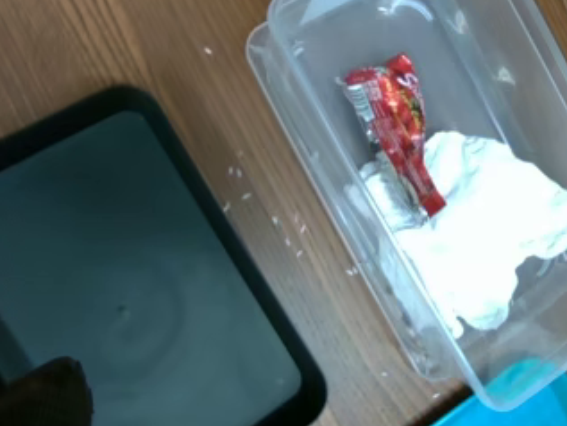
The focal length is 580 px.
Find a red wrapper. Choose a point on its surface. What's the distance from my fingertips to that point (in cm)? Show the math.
Where the fingertips would meet: at (365, 392), depth ≈ 9.5 cm
Red wrapper: at (381, 88), depth ≈ 46.4 cm
Ahead = object depth - fingertip depth = 46.4 - 9.5 = 36.9 cm
Right of the fingertips ≈ 0.9 cm
Down from the fingertips ≈ -11.2 cm
Total distance = √(ahead² + right² + down²) = √(36.9² + 0.9² + (-11.2)²) = 38.6 cm
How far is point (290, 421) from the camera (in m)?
0.441
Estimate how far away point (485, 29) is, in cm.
47.7
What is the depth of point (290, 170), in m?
0.462
